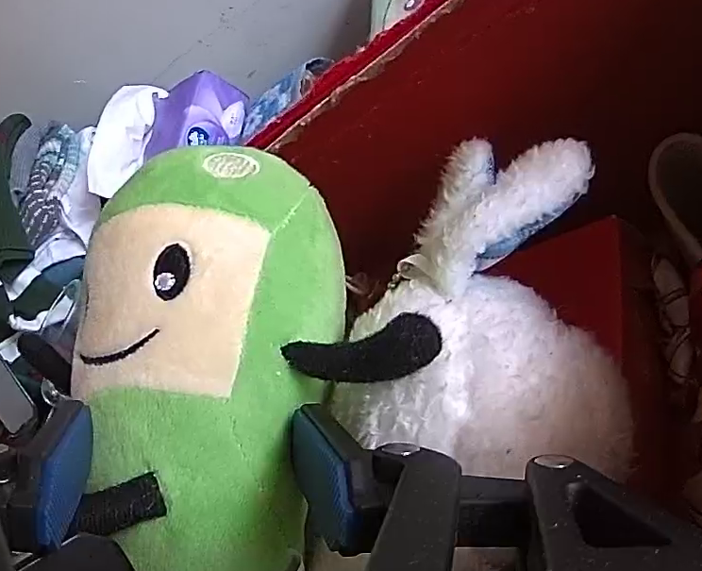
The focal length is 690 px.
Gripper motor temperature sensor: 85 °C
### What's the z-distance of pixel x=359, y=419 from the camera, in millimetres?
That's 149mm.

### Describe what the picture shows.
A smiling green plush toy sits between the blue-padded jaws of a gripper, beside a fluffy white toy with long ears, with red surfaces, a purple tissue box and piled fabrics behind them.

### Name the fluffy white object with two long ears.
It is a plush bunny toy.

### How far is it from the green plush toy @ x=210, y=376 over to the red cardboard box @ x=576, y=10, in millimetres?
Approximately 130mm.

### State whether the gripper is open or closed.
The gripper is open, with its jaws spread apart.

### How far off is the green plush toy @ x=210, y=376 from whoever took this picture, in millimetres?
About 145mm from the camera.

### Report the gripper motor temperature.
85 °C

### Estimate how far from the lens the red cardboard box @ x=576, y=10 is. [millimetres]
I'd say 169mm.

